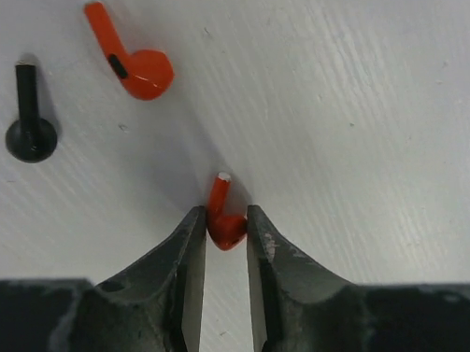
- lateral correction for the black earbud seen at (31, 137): left
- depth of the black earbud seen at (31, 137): 12cm
